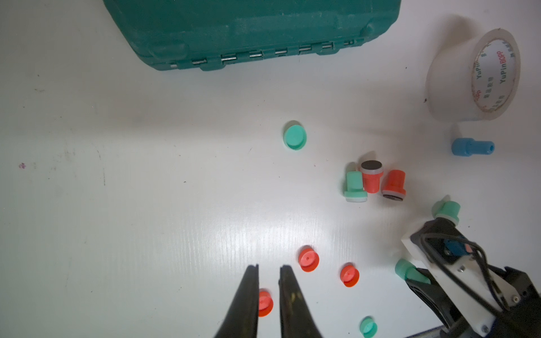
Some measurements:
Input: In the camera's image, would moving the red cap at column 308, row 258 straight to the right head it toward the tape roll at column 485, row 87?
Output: Yes.
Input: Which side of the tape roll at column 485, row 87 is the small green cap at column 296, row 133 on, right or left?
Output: Left.
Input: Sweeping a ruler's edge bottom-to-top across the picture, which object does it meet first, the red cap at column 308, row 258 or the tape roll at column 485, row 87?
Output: The red cap.
